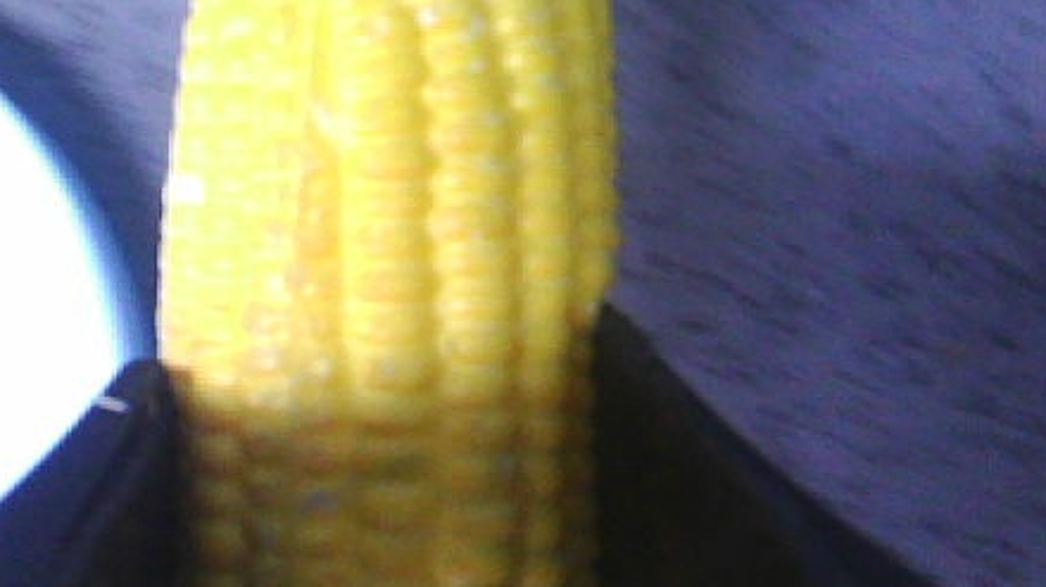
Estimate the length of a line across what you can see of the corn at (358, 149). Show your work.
Real size ~ 4.1 cm
Edges: (172, 149), (612, 149)
Size in the image = 612 - 172 = 440 px
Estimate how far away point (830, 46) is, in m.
0.182
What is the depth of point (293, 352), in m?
0.096
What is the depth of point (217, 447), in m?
0.096
